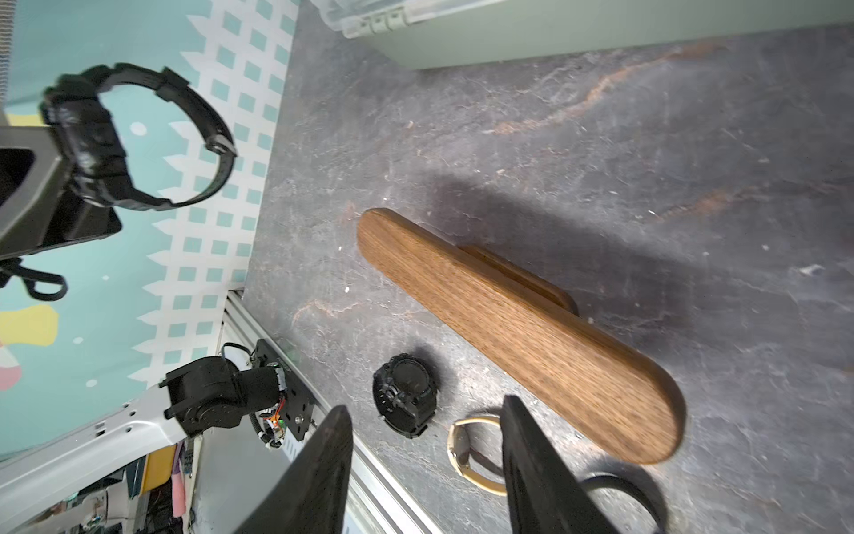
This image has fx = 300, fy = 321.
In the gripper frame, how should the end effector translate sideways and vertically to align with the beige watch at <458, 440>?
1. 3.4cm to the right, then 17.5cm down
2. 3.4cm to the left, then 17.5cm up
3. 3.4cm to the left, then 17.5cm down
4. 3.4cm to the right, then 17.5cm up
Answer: 1.
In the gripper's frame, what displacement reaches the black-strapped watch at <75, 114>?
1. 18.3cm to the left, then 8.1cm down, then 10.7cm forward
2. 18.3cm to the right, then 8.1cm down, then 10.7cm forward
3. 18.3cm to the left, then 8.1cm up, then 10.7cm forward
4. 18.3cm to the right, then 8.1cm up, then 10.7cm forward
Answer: 3.
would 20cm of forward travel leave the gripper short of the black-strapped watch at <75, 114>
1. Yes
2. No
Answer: 2.
